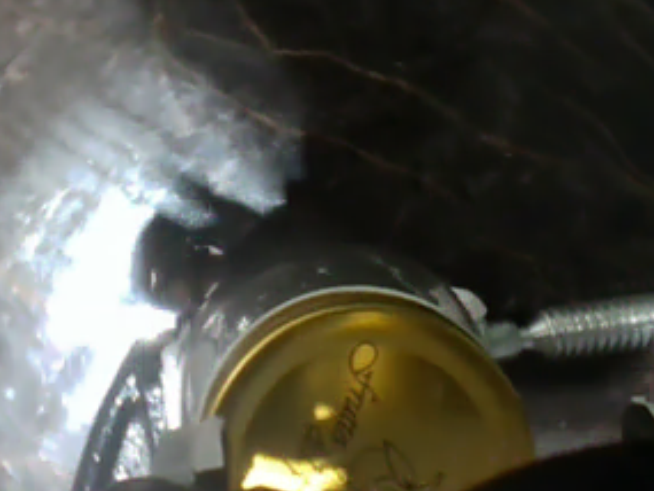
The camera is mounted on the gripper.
Can you tell me whether point (x=361, y=331) or point (x=170, y=338) is closer to the camera?
[A] point (x=361, y=331)
[B] point (x=170, y=338)
Answer:
[A]
Distance of point (x=115, y=434) from the lens?
[A] 1422 millimeters
[B] 298 millimeters
[C] 651 millimeters
Answer:
[B]
How far into the scene is point (x=148, y=10), counting from the camera?
[A] 480 millimeters
[B] 1270 millimeters
[C] 781 millimeters
[D] 295 millimeters
Answer:
[D]
Estimate the true distance between point (x=30, y=24) and point (x=262, y=143).
[A] 235 millimeters
[B] 133 millimeters
[C] 43 millimeters
[D] 76 millimeters
Answer:
[D]
Quick one: depth of point (x=30, y=24)?
[A] 109 millimeters
[B] 293 millimeters
[C] 480 millimeters
[D] 179 millimeters
Answer:
[B]
Would point (x=51, y=104) be more than 100 millimeters from the camera in this shot?
[A] Yes
[B] No
Answer:
[A]
Between point (x=148, y=10) and point (x=170, y=338), what's the distance?
[A] 138 millimeters
[B] 96 millimeters
Answer:
[B]
